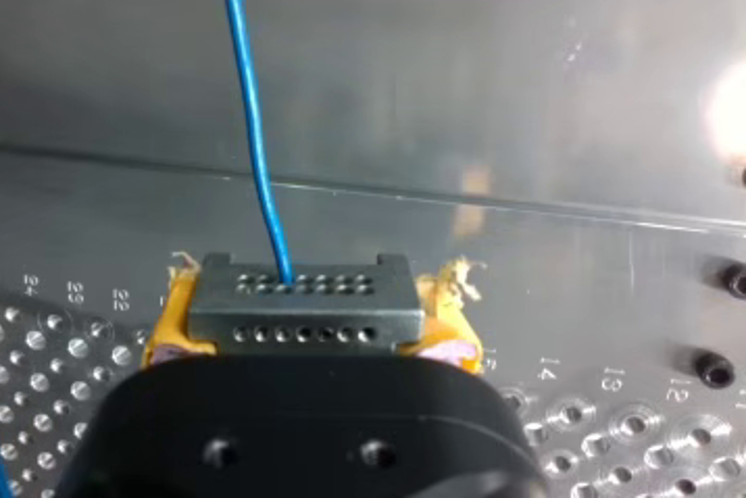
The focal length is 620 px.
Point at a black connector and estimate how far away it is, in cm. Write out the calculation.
Pixel: (713, 367)
Edges: (699, 355), (728, 384)
Size in the image = √((728 - 699)² + (384 - 355)²) = 41 px
Actual size ≈ 1.2 cm
Distance = focal length × actual size / size in the image = 620 × 1.2 / 41 = 18.1 cm
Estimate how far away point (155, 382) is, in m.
0.083
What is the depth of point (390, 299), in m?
0.115
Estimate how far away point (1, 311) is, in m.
0.264
